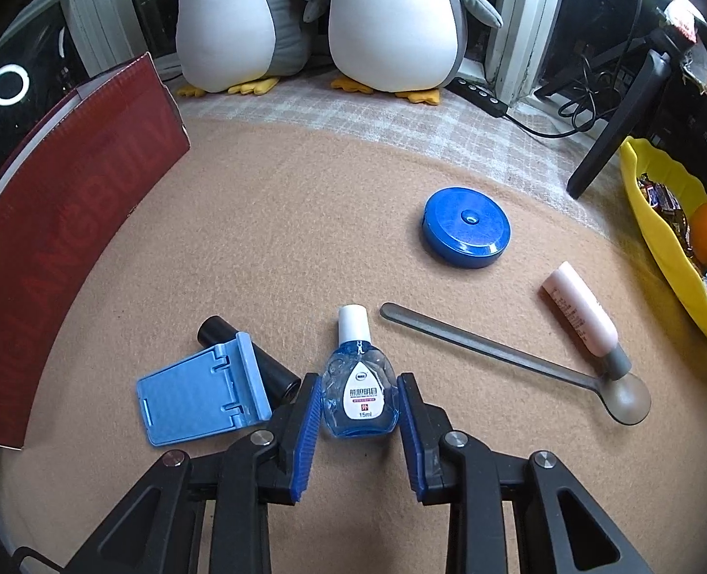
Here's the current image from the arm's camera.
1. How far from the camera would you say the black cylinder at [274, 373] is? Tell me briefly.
11.7 centimeters.
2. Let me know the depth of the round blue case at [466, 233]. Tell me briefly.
Depth: 14.4 centimeters.
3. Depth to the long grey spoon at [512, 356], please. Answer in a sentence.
I'd estimate 12.4 centimeters.
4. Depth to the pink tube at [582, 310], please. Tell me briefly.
Around 11.9 centimeters.
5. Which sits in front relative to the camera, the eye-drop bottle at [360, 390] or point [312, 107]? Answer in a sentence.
Pretty sure it's the eye-drop bottle at [360, 390].
